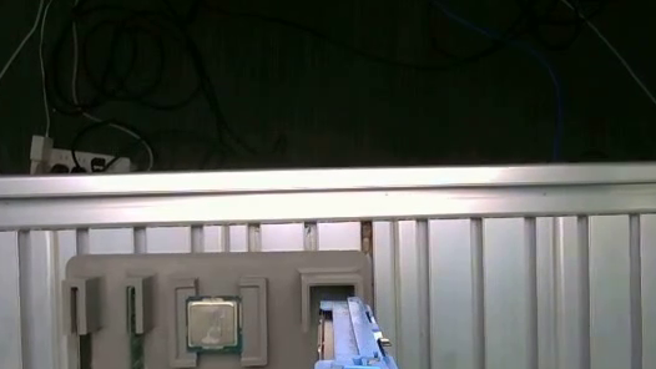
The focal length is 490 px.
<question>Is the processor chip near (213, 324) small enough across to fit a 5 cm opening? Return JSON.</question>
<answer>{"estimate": true}</answer>
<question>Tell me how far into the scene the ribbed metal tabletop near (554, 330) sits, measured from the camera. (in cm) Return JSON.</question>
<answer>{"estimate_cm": 36.2}</answer>
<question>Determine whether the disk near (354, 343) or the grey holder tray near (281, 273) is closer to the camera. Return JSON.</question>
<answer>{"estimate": "disk"}</answer>
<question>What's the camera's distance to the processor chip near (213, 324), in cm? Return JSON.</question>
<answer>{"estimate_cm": 32.7}</answer>
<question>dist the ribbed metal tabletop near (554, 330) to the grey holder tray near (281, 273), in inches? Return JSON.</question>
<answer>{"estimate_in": 8.1}</answer>
